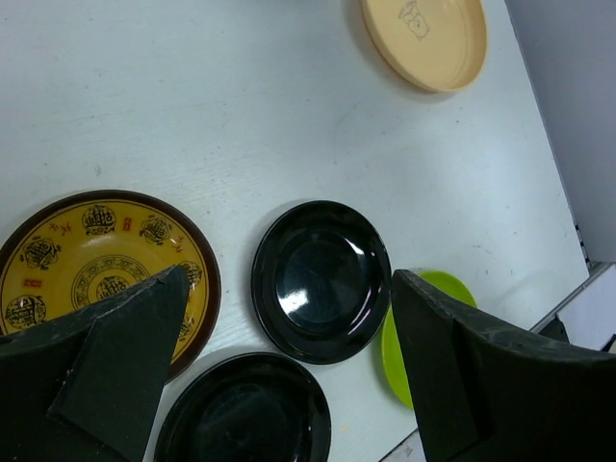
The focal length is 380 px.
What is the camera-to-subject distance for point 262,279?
0.323m

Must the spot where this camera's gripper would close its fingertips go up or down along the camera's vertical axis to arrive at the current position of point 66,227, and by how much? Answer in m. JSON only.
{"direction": "up", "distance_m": 0.022}

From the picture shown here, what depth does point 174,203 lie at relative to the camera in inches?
12.22

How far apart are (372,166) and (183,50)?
0.710ft

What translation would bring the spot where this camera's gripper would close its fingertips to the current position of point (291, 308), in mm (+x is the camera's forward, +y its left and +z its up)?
(195, 3, -50)

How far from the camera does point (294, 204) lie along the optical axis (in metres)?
0.362

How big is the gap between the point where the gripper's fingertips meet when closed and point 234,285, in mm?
188

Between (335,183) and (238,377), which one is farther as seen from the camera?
(335,183)

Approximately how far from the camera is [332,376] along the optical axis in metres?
0.364

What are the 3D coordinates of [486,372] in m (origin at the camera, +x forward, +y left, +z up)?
(0.072, -0.036, -0.026)

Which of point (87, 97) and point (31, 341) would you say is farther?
point (87, 97)

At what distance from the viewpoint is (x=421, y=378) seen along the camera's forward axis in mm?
111

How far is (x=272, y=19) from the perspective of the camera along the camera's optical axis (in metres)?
0.370

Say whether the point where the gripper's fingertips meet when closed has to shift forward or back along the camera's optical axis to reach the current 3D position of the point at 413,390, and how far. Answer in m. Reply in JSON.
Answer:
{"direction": "back", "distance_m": 0.030}

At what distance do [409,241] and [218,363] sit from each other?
0.807 feet

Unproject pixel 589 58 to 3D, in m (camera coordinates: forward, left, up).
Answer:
(0.550, -0.424, 0.259)

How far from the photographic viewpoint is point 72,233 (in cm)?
26.9

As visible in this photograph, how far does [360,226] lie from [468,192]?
193mm

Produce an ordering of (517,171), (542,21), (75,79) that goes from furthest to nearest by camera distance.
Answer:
1. (542,21)
2. (517,171)
3. (75,79)

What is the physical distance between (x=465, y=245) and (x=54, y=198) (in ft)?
1.423

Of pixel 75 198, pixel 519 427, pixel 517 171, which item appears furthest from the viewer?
pixel 517 171

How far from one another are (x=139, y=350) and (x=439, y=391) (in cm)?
8.4

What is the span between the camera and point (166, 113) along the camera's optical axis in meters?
0.313

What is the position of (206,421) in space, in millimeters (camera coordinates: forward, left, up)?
(297, 75, -147)

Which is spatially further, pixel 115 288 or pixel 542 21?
pixel 542 21

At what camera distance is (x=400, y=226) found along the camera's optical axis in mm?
422

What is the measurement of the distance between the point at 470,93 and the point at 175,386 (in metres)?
0.493
